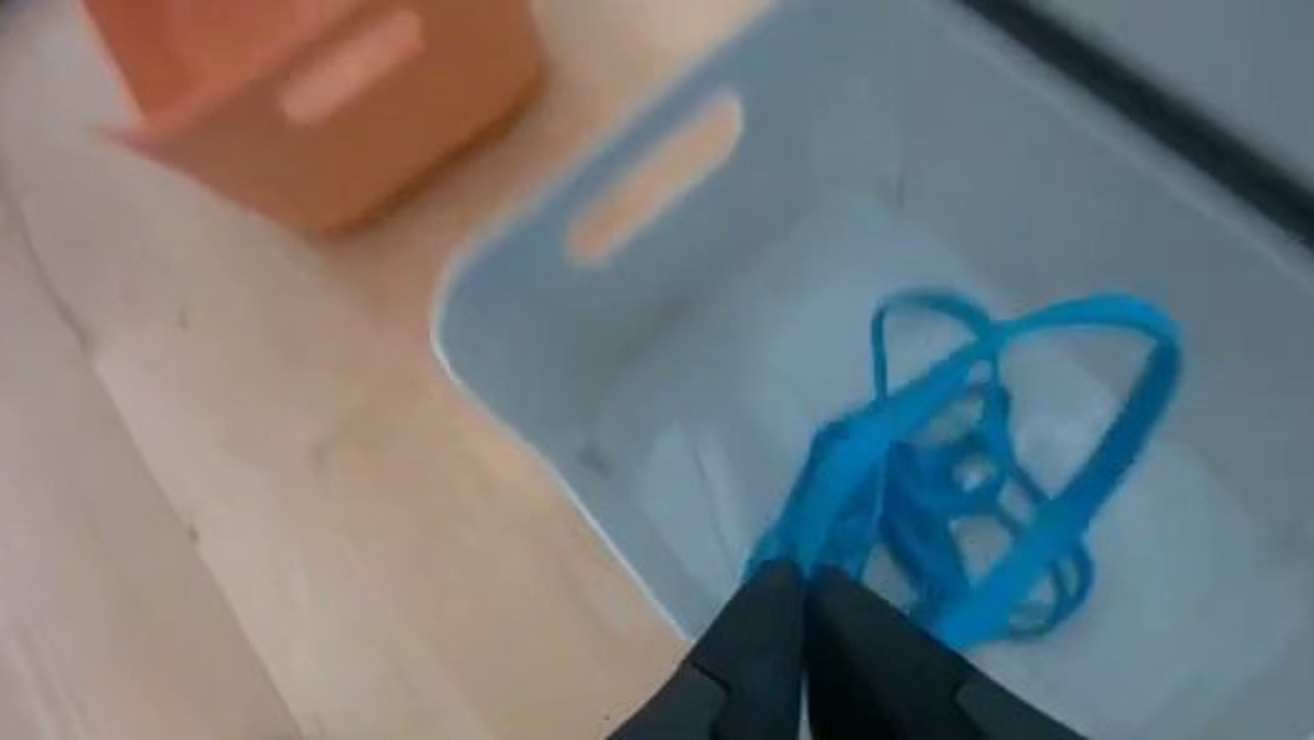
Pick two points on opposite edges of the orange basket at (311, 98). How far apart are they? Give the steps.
Physical size ≈ 12.3 cm
Opposite edges: (141, 116), (508, 116)
Size in the image = 508 − 141 = 367 px
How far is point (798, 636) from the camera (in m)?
0.082
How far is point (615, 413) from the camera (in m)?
0.255
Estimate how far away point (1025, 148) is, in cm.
18.9
